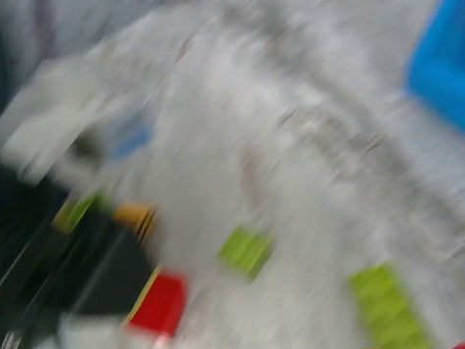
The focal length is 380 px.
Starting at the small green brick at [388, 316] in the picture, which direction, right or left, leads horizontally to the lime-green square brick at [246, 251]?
Left
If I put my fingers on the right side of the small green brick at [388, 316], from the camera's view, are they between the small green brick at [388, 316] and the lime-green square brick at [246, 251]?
No
